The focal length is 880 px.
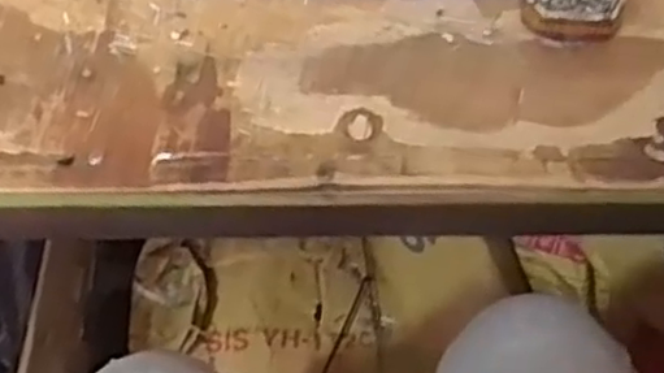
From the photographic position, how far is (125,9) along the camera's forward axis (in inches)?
21.91

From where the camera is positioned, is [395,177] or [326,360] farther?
[326,360]

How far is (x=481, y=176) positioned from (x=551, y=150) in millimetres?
42

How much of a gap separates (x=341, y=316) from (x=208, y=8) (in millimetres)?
723

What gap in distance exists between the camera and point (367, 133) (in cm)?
49.0

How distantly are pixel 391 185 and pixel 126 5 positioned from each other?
213mm

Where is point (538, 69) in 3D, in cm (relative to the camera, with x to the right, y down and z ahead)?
(12.1, -6.8, 50.4)

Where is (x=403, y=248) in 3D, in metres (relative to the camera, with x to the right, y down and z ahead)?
(0.093, 0.081, 1.142)

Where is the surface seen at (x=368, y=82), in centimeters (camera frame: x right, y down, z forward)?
(2.1, -6.1, 51.0)

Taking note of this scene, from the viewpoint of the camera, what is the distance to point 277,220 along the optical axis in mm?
516

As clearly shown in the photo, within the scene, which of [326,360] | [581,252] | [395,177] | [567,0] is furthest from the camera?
[326,360]

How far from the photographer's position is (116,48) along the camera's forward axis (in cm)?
53.9

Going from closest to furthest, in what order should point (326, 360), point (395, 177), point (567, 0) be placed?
point (395, 177), point (567, 0), point (326, 360)

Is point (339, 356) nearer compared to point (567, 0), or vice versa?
point (567, 0)

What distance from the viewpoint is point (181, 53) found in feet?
1.747

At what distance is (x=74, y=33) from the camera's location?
1.798ft

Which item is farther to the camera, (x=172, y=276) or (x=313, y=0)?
(x=172, y=276)

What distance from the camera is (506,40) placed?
519mm

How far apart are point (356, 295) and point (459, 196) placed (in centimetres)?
75.8

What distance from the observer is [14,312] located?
1.037m

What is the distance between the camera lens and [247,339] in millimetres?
1169

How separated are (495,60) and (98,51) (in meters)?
0.238

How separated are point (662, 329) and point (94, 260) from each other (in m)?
0.713
